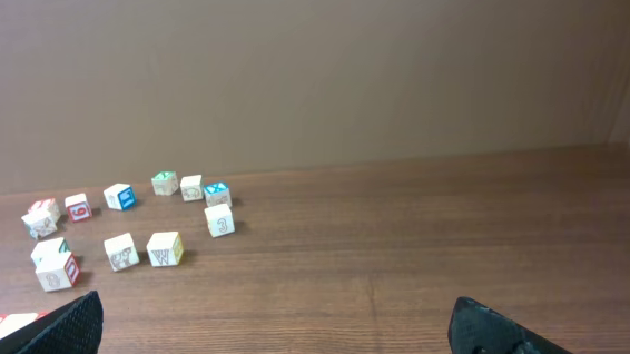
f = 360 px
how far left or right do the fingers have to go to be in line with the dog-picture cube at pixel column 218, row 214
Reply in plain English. To line the gripper up with the dog-picture cube at pixel column 218, row 214, it needs to move 76 mm left.
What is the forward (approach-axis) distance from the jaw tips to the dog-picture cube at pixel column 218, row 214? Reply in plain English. Along the gripper's pointing direction, the dog-picture cube at pixel column 218, row 214 lies ahead of the fingertips by 331 mm.
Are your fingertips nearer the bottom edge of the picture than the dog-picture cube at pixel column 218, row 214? Yes.
